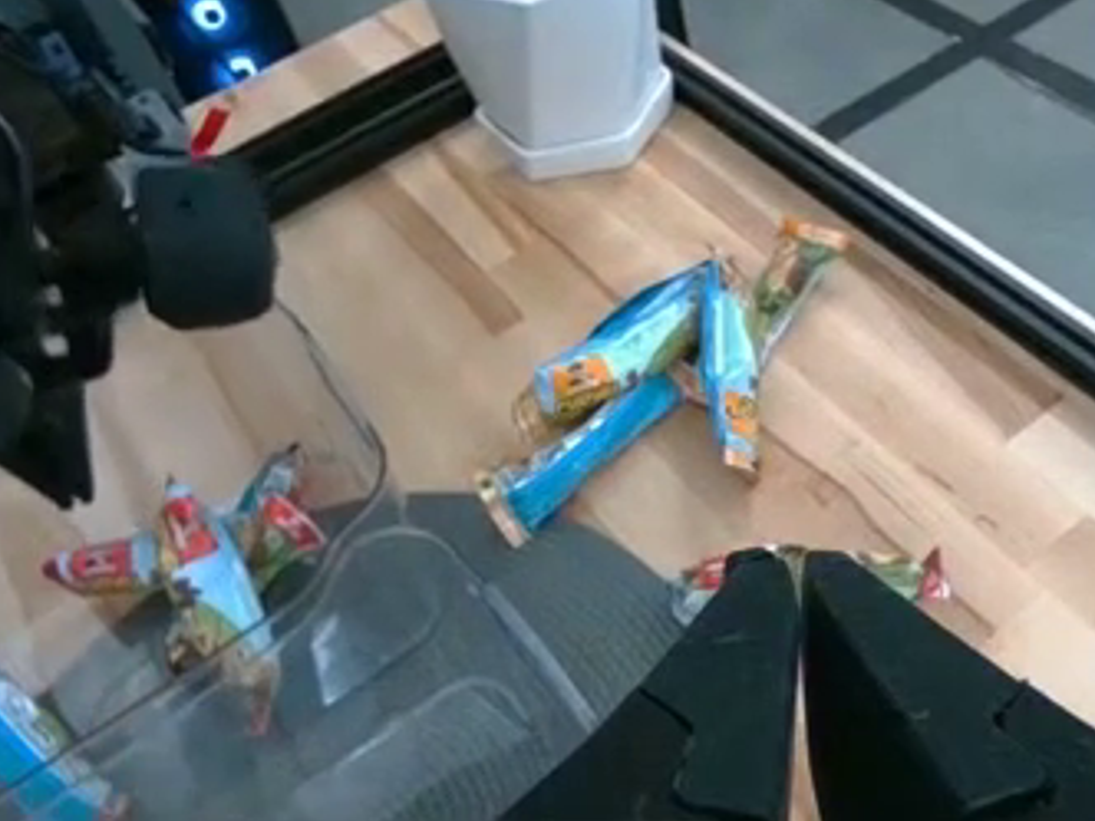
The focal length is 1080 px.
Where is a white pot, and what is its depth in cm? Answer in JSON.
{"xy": [555, 51], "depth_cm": 62.3}
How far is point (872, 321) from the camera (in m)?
0.590
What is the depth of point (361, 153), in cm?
73.5
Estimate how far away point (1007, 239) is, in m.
1.788
